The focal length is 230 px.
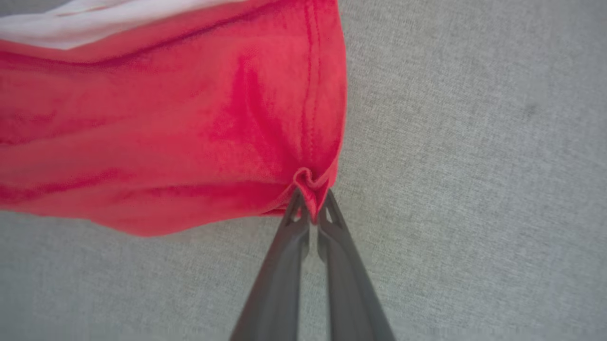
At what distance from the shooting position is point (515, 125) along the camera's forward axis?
13.2 cm

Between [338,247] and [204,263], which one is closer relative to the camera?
[338,247]

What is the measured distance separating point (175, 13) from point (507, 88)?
0.631 ft

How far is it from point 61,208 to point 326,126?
160 mm

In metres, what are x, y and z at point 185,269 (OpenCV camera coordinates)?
(-0.071, 0.060, 0.139)

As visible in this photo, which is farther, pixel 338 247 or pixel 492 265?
pixel 492 265

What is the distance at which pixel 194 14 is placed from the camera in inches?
4.97

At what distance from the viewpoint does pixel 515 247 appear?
131 millimetres

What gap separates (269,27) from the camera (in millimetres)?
127

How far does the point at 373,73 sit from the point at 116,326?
0.225 metres

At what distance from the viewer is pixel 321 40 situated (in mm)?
125

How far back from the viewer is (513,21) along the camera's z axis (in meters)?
0.135

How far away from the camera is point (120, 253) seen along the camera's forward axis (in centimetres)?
14.1

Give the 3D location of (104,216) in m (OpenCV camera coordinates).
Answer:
(-0.114, 0.027, 0.130)

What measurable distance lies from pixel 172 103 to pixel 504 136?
7.44 inches

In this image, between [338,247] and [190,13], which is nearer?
[338,247]

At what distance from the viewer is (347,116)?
0.134 m

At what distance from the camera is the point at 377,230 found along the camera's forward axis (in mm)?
133

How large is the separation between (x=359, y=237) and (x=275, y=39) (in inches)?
4.70

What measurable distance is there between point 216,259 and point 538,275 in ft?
0.619

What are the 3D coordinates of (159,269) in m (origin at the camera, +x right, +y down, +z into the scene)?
(-0.088, 0.061, 0.140)
